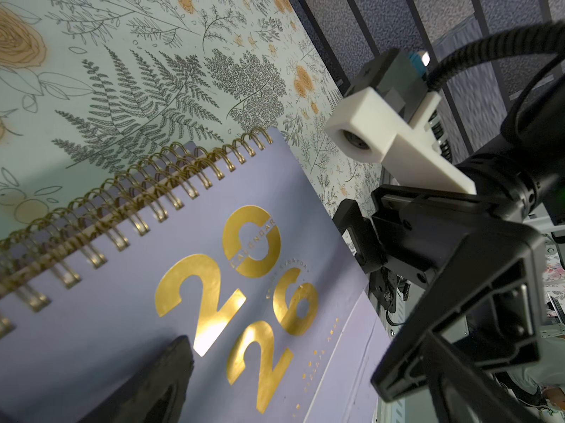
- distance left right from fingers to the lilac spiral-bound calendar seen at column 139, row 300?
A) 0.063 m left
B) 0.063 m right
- A
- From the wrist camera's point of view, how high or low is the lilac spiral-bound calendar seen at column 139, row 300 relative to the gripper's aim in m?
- 0.019 m up
